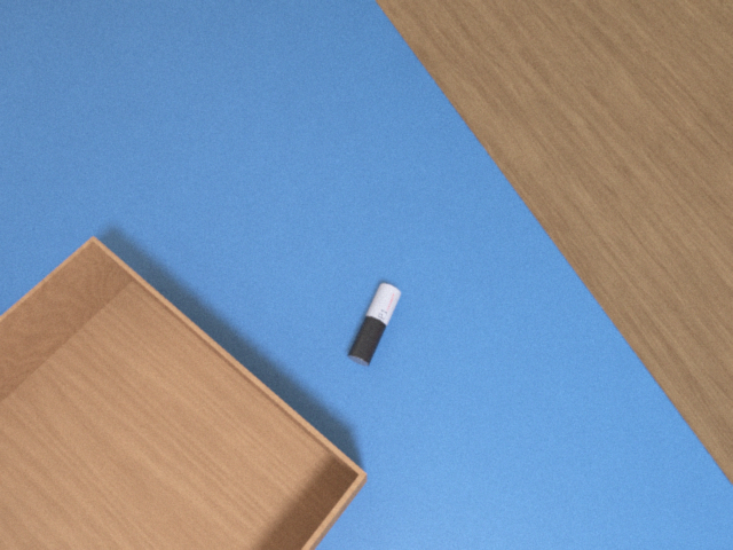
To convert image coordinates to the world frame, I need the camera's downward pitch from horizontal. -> 66°
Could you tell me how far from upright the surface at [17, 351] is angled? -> 0°
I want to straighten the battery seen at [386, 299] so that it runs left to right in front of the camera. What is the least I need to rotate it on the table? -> 66°
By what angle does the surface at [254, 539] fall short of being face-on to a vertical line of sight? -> 0°
